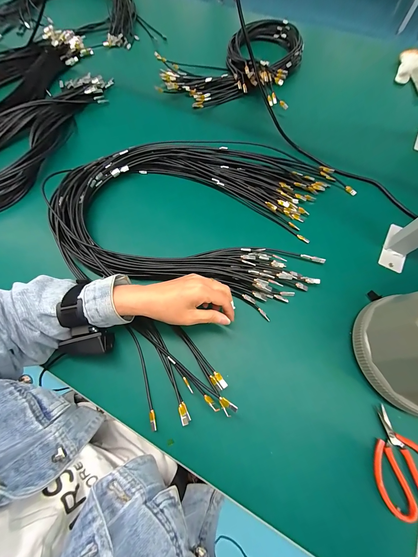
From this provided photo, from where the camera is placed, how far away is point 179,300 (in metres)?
0.276

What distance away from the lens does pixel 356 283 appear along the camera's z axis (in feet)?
1.249

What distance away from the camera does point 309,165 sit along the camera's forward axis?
1.560 feet

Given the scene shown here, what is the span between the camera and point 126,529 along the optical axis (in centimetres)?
17.2

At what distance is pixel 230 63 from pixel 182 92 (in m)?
0.203

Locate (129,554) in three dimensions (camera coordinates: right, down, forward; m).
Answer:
(-0.058, 0.200, 0.160)

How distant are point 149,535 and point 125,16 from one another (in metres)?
1.286

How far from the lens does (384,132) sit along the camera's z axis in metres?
0.566

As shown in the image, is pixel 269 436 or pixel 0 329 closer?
pixel 0 329

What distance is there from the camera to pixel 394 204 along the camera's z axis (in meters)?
0.444

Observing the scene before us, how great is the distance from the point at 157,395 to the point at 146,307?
0.468ft

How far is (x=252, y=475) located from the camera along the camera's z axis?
0.290m

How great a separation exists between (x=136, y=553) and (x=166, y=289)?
0.740ft

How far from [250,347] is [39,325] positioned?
0.963ft

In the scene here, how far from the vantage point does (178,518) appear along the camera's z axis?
0.672 feet

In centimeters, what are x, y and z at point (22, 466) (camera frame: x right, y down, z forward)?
(-15.8, 16.0, 18.8)

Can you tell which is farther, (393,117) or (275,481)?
(393,117)

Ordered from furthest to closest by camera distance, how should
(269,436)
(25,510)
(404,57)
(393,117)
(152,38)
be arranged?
(152,38)
(404,57)
(393,117)
(269,436)
(25,510)

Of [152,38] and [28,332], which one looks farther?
[152,38]

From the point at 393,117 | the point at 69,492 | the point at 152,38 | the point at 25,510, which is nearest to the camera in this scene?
the point at 25,510

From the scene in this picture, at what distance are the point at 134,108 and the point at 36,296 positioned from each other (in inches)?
23.82

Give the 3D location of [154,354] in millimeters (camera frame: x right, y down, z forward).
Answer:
(-86, 120, 348)

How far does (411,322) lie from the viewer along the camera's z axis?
26.2cm
